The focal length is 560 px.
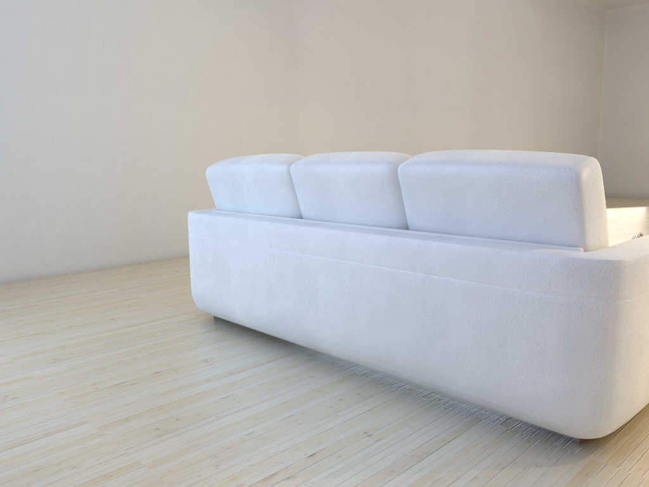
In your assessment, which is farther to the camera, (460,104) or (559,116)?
(559,116)

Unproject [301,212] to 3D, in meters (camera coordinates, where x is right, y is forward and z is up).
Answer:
(-0.10, 2.47, 0.13)

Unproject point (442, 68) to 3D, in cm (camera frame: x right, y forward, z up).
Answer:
(153, 727, 227)

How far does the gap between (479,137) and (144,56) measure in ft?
16.9

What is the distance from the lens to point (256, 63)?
521 centimetres

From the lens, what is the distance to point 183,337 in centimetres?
267

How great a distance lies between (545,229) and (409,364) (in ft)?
2.11

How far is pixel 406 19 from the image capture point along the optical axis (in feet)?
21.9

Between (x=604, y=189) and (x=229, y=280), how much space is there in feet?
34.8

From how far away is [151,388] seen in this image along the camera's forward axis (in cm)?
208

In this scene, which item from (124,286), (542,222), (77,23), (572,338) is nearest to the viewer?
(572,338)

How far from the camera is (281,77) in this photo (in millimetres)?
5433

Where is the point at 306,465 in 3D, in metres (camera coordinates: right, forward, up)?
(-0.05, 1.55, -0.61)

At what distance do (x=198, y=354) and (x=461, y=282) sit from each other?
1.24 meters

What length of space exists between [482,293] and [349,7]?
5.05 meters

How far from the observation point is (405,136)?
688cm

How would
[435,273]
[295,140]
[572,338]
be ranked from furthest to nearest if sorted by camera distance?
1. [295,140]
2. [435,273]
3. [572,338]

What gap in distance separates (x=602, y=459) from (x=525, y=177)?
0.82m

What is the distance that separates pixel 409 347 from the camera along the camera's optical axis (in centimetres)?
192

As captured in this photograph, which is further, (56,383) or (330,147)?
(330,147)

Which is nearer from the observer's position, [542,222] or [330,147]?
[542,222]

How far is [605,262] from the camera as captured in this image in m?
1.46

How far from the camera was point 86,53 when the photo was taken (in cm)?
414
